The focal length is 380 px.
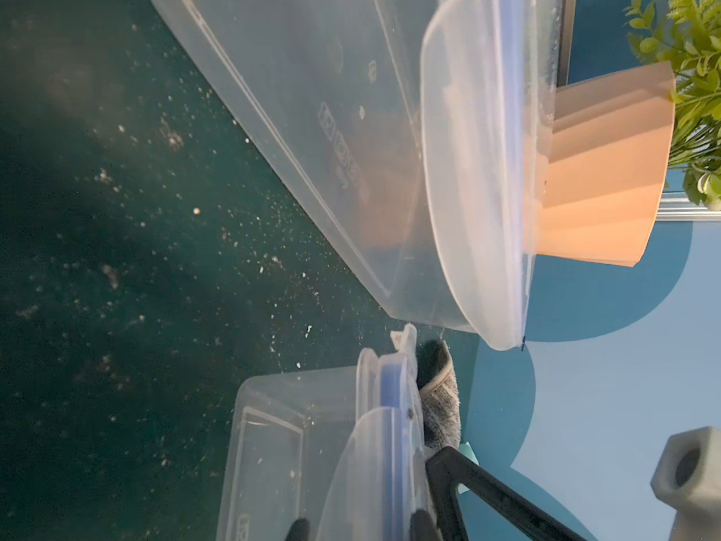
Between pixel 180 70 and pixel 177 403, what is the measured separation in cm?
8.5

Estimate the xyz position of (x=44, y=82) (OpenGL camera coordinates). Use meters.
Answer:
(-0.062, 0.034, -0.077)

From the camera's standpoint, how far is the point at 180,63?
0.104 m

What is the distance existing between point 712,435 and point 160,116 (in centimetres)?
21.5

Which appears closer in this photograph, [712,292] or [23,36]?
[23,36]

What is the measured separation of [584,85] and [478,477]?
1.290ft

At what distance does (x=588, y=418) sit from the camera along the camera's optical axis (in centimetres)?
59.4

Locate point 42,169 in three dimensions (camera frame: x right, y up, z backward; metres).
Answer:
(-0.064, 0.019, -0.077)

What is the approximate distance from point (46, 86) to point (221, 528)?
12.3cm

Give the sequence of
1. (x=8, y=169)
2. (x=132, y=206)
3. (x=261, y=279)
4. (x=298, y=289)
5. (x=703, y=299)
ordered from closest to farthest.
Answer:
(x=8, y=169) < (x=132, y=206) < (x=261, y=279) < (x=298, y=289) < (x=703, y=299)

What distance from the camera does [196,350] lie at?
11.3 cm

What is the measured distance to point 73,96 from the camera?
0.082m

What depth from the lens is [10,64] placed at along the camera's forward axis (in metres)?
0.072

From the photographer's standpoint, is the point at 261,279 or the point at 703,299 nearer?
the point at 261,279

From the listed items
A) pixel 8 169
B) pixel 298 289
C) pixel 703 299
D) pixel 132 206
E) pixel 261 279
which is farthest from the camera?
pixel 703 299

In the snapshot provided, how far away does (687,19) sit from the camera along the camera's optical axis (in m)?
0.382

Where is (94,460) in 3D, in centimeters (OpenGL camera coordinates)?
(-6.4, -4.3, -8.7)

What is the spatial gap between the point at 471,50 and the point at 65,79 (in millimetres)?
81

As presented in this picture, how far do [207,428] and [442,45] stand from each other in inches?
4.57

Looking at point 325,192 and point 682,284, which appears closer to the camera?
point 325,192

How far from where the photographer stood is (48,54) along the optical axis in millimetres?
78

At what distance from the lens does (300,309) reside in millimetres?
161

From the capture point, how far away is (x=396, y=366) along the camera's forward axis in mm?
110
